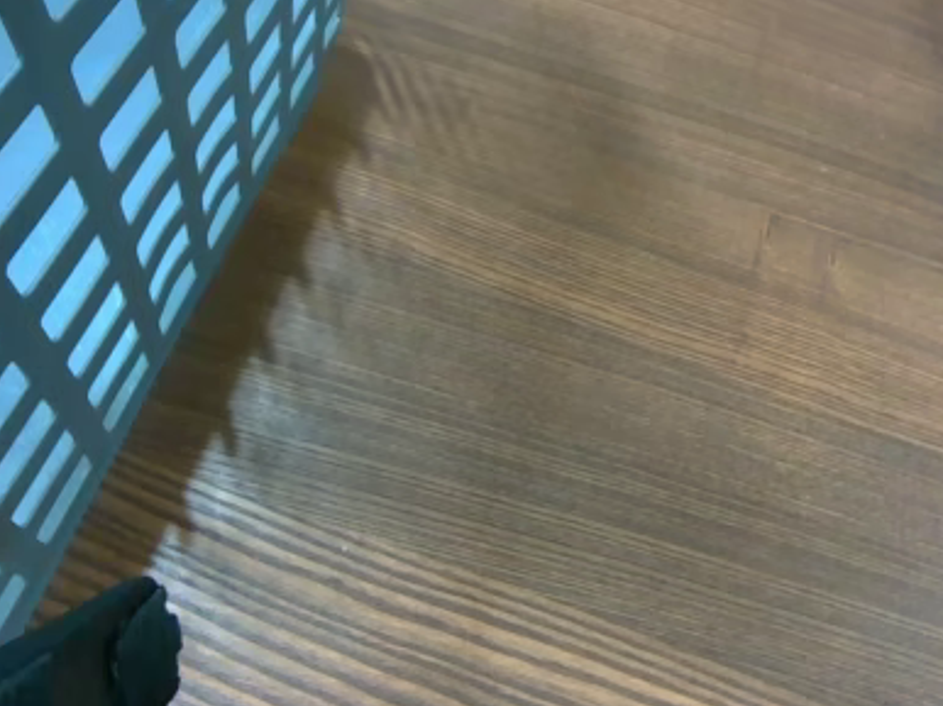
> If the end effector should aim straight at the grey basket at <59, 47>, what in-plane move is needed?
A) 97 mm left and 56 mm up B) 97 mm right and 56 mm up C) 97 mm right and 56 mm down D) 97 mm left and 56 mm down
A
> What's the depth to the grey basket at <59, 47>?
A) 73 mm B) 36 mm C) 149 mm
C
